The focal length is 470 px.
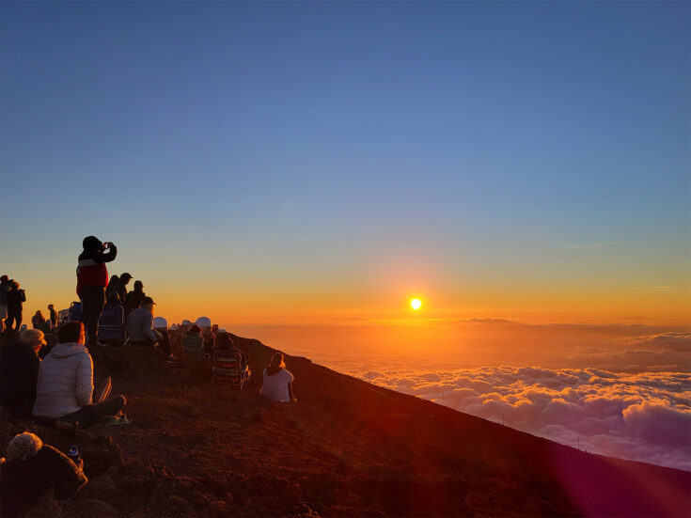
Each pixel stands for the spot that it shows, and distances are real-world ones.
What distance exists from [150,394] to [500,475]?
841 centimetres

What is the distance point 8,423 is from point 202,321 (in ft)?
52.6

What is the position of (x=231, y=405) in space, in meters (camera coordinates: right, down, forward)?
(-2.61, 3.36, 10.77)

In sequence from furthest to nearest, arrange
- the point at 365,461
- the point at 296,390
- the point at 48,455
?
the point at 296,390 → the point at 365,461 → the point at 48,455

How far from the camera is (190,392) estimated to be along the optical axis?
11.3 metres

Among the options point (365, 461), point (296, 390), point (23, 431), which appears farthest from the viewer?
point (296, 390)

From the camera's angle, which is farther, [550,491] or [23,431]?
[550,491]

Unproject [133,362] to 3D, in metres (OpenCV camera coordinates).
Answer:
(-5.63, 2.74, 12.46)

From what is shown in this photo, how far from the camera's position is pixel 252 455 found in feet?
25.0

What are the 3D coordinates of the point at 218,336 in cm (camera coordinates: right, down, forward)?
(-516, 313, 1909)

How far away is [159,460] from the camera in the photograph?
6406 millimetres

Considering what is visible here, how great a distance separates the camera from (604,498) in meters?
13.7

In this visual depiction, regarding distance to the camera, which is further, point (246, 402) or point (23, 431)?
point (246, 402)

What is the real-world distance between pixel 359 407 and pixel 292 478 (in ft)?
50.5

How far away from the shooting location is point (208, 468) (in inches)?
256

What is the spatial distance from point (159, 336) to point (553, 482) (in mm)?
10669

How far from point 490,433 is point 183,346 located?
68.7 ft

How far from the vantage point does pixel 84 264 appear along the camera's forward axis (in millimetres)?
9805

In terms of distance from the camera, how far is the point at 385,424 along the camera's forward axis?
60.0ft

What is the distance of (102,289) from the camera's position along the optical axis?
10.0 m

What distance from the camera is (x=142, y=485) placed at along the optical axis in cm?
541

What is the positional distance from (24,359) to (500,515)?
777 centimetres

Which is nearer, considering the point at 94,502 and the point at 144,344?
the point at 94,502
